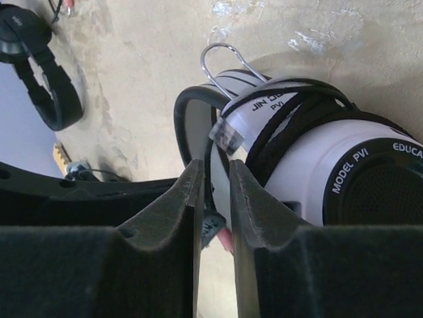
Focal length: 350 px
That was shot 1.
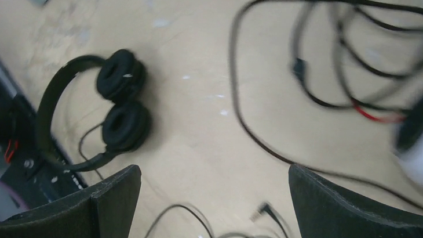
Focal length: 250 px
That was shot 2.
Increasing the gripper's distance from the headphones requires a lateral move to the right.
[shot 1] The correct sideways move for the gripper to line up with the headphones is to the left.
